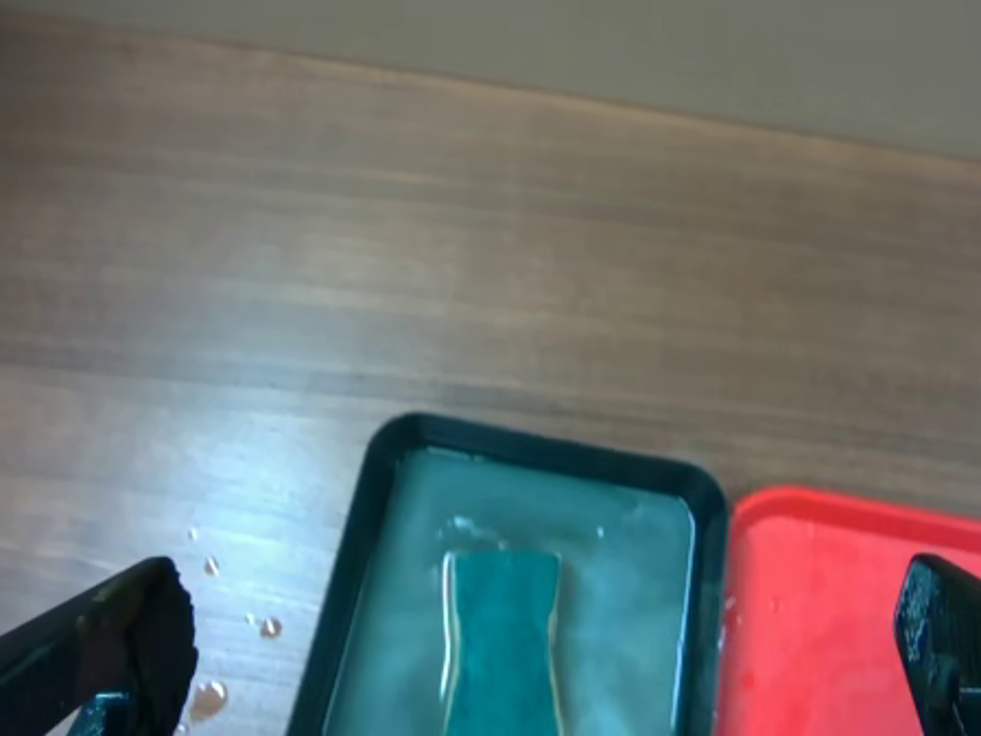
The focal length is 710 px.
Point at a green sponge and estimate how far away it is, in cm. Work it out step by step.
Location: (503, 582)
Edges: (448, 643), (551, 643)
Size in pixels = 551 - 448 = 103 px
Physical size ≈ 4.9 cm
Depth = focal length * physical size / size in pixels = 710 * 4.9 / 103 = 33.8 cm
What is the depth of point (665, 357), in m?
0.437
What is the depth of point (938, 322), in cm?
45.2
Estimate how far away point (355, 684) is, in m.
0.352
